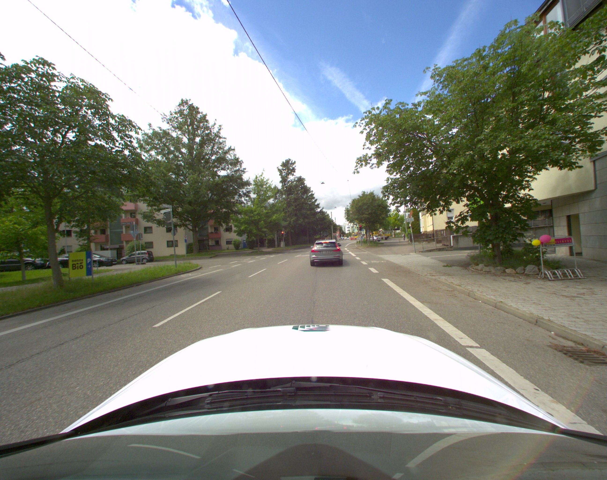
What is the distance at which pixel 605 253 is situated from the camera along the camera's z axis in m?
8.91

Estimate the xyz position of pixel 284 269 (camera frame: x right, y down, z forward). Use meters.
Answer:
(-1.27, 1.65, 12.34)

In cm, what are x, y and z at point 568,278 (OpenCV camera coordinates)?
(799, 120, 696)

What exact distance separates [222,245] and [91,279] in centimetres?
3942

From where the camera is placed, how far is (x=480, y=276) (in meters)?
8.09

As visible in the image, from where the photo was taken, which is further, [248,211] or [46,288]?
[248,211]

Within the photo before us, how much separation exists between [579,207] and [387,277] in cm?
971

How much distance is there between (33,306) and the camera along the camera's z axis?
662 centimetres

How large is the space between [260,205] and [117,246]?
1050 inches

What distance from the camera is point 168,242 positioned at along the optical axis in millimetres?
41793

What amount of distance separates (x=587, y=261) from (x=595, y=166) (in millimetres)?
3793

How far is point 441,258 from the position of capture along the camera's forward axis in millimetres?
13833

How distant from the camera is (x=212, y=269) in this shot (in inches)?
602

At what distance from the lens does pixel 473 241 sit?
1001 cm

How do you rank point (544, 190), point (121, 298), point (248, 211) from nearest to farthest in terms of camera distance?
point (121, 298) < point (544, 190) < point (248, 211)

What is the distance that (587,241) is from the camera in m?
9.86

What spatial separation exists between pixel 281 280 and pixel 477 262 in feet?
27.3

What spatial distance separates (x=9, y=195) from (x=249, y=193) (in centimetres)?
2929

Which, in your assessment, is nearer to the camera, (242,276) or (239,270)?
(242,276)

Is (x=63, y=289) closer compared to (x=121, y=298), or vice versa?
(x=121, y=298)

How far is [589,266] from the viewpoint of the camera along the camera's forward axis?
26.8ft

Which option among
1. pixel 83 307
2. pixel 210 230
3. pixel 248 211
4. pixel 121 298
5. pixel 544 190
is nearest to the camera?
pixel 83 307

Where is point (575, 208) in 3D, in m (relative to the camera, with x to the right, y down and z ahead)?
(12.44, -1.40, 10.57)
